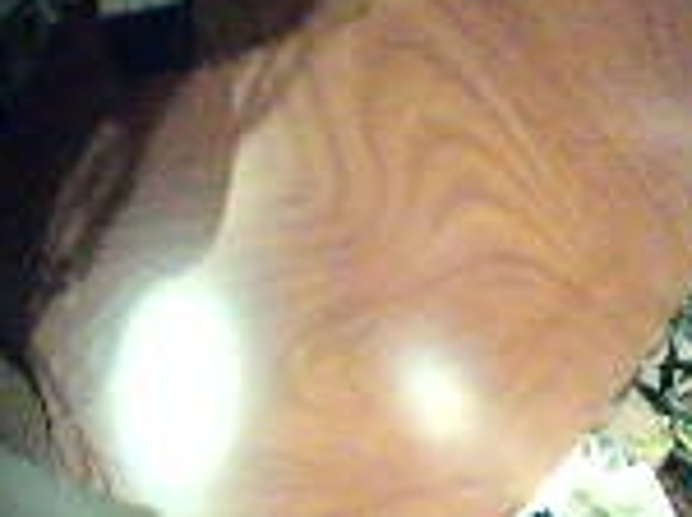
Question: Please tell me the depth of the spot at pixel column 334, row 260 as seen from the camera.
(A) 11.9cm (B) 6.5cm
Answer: (A)

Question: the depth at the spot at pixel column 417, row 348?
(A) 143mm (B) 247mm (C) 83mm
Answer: (A)

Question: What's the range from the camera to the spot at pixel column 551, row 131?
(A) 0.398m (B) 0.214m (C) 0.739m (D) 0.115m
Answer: (D)

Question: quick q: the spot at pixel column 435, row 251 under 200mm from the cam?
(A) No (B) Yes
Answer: (B)

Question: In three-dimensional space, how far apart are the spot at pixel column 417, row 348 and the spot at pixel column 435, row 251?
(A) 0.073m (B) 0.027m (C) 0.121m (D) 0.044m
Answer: (D)

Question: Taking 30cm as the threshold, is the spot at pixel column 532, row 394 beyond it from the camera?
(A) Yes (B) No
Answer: (B)

